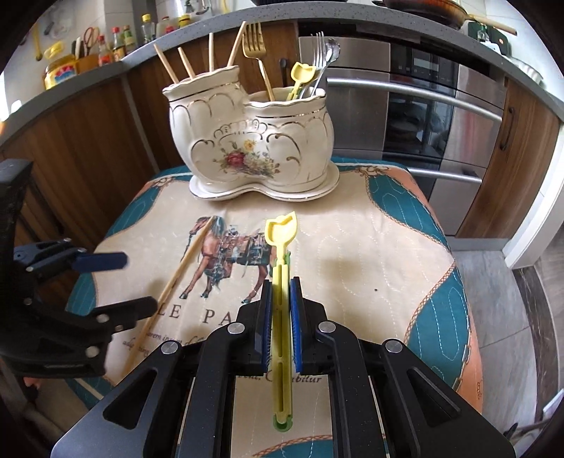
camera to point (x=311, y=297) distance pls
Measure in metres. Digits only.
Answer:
0.161
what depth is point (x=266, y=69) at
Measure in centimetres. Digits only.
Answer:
37.6
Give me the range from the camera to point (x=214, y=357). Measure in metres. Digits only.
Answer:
0.062
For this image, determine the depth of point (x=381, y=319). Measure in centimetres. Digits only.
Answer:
13.8
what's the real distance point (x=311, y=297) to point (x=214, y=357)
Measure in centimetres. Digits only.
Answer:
11.0
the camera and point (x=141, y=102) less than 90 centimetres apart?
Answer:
Yes
